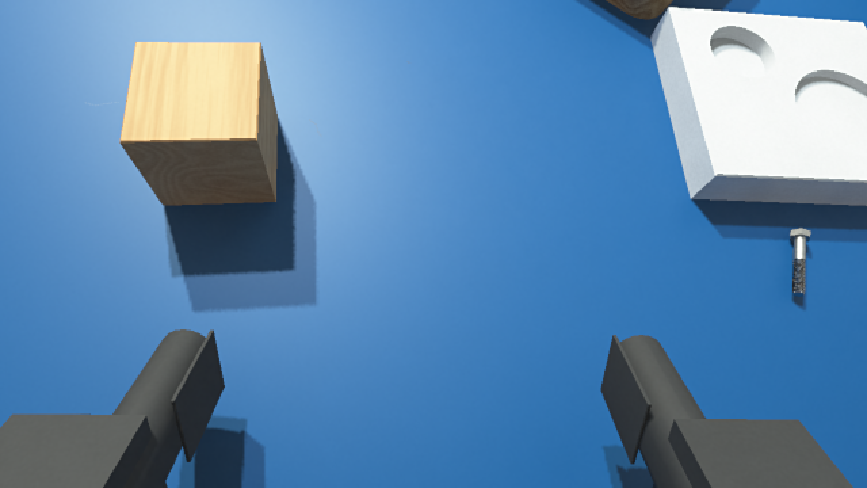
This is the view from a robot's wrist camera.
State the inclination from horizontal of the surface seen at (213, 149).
About 90 deg

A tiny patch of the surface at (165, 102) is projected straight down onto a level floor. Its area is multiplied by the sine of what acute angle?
About 90 deg

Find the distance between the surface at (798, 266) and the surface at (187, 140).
About 0.160m

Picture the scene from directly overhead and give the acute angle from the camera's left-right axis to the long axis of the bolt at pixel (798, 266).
About 72 deg

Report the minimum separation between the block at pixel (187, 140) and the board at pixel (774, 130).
About 0.118m

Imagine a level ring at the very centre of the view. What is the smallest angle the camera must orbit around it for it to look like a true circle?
About 26 deg

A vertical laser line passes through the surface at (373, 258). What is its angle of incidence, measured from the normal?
About 0 deg

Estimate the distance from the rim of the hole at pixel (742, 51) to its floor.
About 0.005m

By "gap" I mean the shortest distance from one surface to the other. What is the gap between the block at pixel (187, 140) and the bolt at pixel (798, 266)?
About 0.142m

